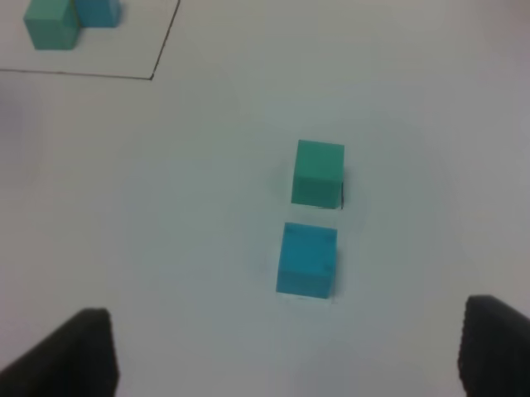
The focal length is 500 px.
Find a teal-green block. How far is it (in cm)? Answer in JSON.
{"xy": [318, 171], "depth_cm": 39.9}
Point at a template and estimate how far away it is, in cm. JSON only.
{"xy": [52, 22], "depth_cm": 50.1}
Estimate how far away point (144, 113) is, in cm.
49.0
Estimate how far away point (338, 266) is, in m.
0.392
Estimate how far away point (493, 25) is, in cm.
58.9
